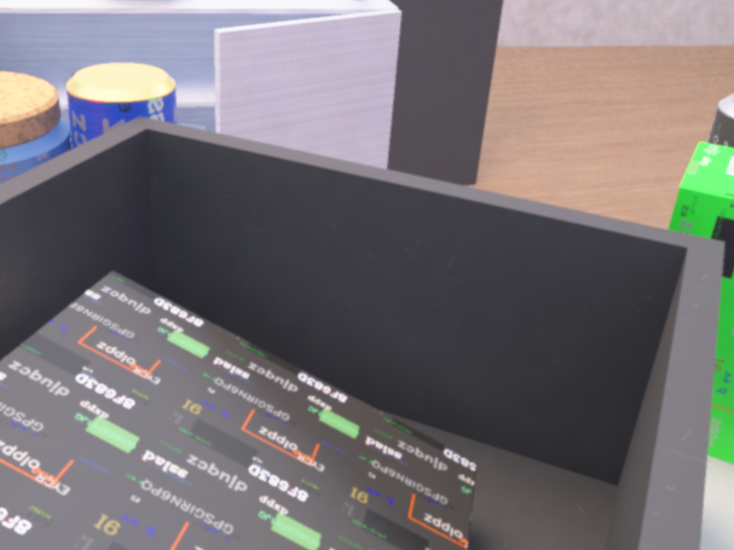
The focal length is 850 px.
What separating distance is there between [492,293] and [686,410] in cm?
13.2

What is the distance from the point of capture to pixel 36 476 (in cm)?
23.2

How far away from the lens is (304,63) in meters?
1.24

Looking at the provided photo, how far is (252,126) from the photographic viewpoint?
1236 mm

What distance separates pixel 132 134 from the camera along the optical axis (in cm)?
37.9

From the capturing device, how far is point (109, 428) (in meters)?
0.26

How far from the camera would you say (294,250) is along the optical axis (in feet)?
1.27

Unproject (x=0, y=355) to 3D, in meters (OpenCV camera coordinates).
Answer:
(-0.145, 0.032, 0.330)

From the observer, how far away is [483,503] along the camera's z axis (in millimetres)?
361

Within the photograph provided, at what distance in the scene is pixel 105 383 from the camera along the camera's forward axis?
278 millimetres

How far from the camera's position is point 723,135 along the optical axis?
17.11 inches

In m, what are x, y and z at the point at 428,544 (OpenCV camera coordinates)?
(0.020, 0.089, 0.284)

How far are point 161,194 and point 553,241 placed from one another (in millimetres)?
183

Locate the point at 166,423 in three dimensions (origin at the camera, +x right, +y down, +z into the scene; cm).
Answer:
(-6.5, 4.8, 27.5)
